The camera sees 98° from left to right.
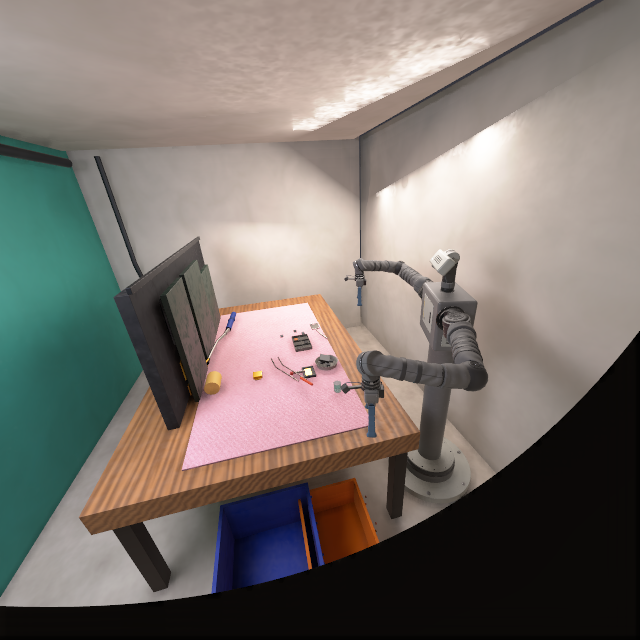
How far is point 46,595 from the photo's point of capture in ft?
4.69

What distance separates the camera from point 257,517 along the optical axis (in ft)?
5.09

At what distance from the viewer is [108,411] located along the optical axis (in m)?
2.55

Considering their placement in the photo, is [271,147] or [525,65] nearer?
[525,65]

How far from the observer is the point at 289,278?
11.463ft

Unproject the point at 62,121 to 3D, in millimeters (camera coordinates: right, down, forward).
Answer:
(-1561, -1203, 1661)

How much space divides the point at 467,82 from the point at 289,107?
3.461 ft

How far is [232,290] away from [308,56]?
2.61 m

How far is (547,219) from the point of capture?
4.175ft

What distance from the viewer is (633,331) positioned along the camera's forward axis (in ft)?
3.39

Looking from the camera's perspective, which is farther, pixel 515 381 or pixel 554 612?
pixel 515 381

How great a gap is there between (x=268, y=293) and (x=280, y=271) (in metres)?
0.32

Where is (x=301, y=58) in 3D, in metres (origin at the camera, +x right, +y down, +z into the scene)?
(-0.075, -1.062, 1.113)

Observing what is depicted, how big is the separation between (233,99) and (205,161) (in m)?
1.53

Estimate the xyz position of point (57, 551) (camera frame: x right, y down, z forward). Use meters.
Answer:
(-1.542, 1.360, 1.610)

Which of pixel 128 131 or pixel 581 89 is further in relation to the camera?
pixel 128 131

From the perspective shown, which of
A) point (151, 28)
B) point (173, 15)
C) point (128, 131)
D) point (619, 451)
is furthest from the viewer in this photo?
point (128, 131)

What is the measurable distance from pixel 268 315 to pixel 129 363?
171.9 cm

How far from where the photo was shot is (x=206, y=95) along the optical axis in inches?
56.12

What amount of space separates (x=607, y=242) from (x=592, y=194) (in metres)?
0.20

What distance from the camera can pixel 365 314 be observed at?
3882mm

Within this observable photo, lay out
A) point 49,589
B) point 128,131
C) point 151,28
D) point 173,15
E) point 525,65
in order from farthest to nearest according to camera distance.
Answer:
point 128,131 → point 49,589 → point 525,65 → point 151,28 → point 173,15

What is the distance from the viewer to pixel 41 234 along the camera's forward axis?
6.869ft
